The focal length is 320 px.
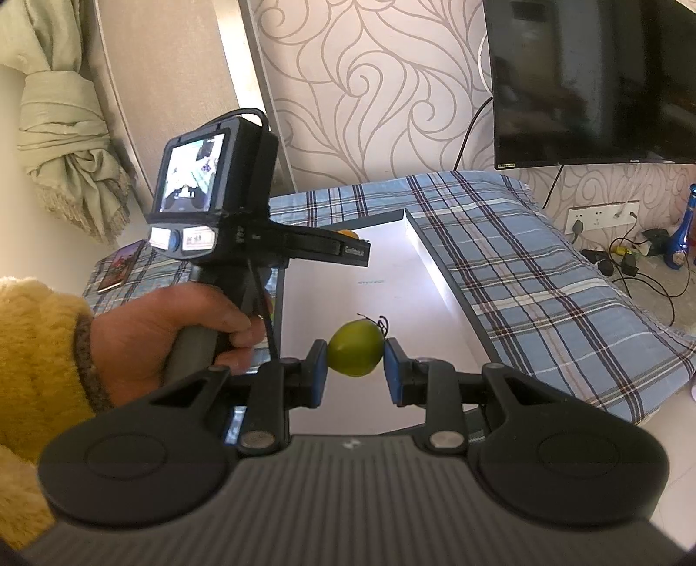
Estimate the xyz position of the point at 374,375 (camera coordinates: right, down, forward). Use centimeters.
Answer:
(1.8, 9.5, 27.2)

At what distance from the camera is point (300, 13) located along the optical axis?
497 mm

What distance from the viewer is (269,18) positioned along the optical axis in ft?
1.633

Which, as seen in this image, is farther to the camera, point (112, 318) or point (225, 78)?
point (225, 78)

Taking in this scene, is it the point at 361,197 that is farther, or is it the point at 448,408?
the point at 361,197

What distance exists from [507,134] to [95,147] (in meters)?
0.893

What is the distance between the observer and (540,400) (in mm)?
66

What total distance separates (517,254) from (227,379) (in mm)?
388

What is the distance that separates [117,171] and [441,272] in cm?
70.8

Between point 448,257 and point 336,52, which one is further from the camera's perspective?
point 336,52

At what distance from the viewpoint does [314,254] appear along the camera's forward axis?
19.9cm

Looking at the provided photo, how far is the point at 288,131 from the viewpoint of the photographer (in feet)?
2.148

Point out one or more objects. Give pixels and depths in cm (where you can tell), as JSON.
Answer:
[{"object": "phone", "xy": [120, 272], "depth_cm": 52.6}, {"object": "dark stem", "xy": [383, 324]}, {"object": "orange", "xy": [348, 234]}, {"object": "yellow sleeve", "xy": [45, 355]}]

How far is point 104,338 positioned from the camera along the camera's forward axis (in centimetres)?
13.3

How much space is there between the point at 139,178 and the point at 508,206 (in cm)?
77.7

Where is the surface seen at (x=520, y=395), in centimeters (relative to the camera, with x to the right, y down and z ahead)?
(4.4, 3.4, 7.2)

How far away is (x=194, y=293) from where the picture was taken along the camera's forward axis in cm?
16.4

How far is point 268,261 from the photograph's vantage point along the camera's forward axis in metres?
0.186
